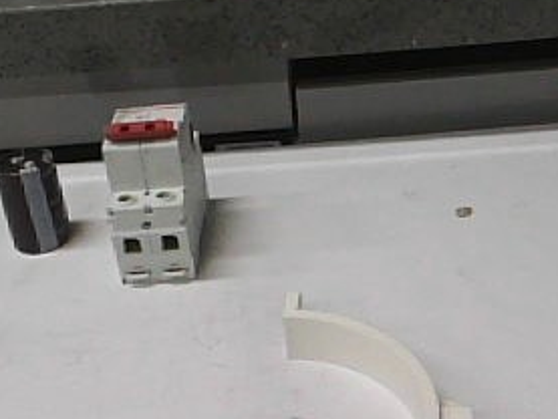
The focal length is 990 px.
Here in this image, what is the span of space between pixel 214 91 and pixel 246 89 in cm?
1.8

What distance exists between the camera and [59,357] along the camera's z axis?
42.3 cm

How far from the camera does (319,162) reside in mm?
555

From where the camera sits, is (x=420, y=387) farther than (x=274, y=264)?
No

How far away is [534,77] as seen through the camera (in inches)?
21.83

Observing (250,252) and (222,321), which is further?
(250,252)

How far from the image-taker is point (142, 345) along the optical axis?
42.4 cm

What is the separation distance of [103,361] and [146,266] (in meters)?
0.058

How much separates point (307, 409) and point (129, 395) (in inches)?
2.86

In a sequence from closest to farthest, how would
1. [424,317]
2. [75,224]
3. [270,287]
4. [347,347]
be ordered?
[347,347] < [424,317] < [270,287] < [75,224]

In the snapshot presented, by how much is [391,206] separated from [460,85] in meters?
0.096

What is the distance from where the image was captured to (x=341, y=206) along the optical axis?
20.12 inches

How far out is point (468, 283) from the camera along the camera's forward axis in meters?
0.440

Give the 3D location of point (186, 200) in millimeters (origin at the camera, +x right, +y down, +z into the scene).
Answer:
(-43, -4, 455)

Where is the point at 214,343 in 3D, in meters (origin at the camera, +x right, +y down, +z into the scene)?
(-0.027, 0.057, 0.421)

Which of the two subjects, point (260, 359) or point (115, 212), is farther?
point (115, 212)

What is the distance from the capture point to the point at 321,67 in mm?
569

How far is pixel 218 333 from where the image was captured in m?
0.426

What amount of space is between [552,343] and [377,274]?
8.9cm

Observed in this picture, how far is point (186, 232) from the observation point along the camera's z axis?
0.450 m

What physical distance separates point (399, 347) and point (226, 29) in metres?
0.225

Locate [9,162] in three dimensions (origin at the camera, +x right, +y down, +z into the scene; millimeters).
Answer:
(-133, -23, 489)

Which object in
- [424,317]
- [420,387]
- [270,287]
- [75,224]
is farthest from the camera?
[75,224]
